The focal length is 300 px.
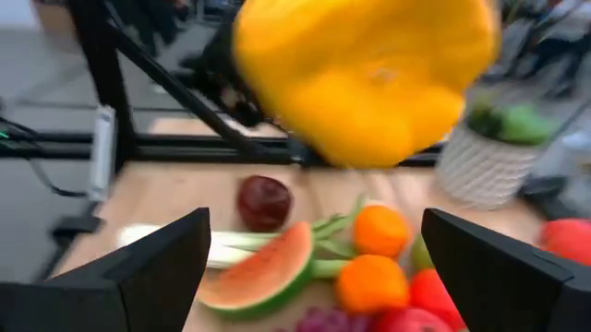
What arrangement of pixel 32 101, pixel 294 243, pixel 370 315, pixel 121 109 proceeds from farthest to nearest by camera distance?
1. pixel 32 101
2. pixel 121 109
3. pixel 294 243
4. pixel 370 315

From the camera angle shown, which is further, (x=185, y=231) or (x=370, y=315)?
(x=370, y=315)

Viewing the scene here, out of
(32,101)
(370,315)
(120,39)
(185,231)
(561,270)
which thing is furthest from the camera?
(32,101)

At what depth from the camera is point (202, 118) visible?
0.506 m

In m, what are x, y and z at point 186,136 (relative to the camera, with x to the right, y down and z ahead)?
(-0.212, -0.061, 0.591)

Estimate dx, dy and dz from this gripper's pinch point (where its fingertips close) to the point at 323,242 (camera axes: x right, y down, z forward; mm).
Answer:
(28, 77, 276)

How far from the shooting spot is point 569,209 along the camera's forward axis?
0.500 m

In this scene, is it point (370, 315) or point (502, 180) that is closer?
point (370, 315)

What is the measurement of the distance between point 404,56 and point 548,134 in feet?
1.599

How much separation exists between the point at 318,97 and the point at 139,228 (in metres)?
0.340

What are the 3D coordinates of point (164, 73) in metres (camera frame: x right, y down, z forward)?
(-0.201, -0.147, 0.466)

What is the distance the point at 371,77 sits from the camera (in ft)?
0.313

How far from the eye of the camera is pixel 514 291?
7.0cm

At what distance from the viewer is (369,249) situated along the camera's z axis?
374 millimetres

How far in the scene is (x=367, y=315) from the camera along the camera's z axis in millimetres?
289

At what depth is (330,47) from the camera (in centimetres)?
9.0

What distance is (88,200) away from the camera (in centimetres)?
45.0

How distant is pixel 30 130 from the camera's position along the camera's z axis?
1.787 feet

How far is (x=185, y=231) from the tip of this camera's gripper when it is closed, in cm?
4.8

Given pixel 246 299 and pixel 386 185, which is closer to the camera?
pixel 246 299

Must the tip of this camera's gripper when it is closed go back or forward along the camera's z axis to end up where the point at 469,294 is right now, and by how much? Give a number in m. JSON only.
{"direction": "back", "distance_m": 0.025}

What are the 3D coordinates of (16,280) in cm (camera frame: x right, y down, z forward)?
(-31.2, 12.7, 33.6)

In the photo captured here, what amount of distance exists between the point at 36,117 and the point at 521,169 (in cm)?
289.8

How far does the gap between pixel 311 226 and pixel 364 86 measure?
1.122 ft

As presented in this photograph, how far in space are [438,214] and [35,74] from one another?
12.925 ft

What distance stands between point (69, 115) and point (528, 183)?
9.196 ft

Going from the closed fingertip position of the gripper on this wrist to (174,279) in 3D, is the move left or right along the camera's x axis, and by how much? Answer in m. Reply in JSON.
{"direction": "left", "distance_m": 0.042}
